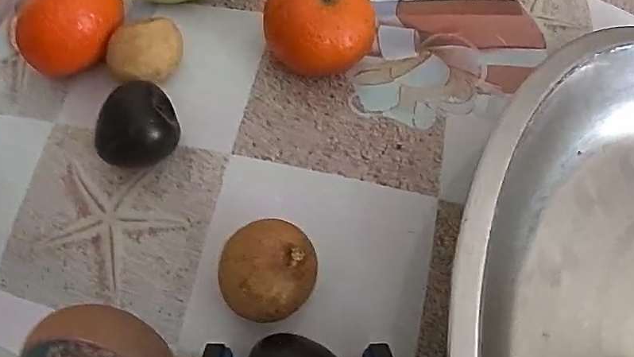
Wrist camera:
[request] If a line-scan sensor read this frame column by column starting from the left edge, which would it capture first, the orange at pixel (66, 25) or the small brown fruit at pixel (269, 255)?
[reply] The orange.
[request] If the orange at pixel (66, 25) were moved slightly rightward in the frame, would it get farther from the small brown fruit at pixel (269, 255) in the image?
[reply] No.
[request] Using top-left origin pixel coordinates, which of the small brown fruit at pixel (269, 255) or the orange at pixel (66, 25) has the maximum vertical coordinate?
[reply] The small brown fruit.
